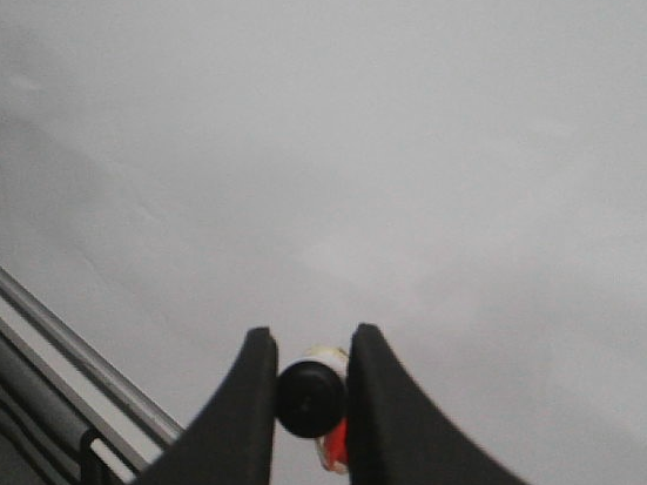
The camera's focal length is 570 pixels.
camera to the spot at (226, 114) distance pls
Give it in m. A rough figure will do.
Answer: 0.27 m
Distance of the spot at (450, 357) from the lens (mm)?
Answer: 233 mm
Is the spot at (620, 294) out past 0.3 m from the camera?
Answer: no
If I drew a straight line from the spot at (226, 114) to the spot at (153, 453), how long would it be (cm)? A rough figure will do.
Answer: 27 cm
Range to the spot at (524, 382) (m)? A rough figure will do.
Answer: 0.22 m
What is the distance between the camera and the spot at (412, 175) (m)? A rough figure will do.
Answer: 0.22 m
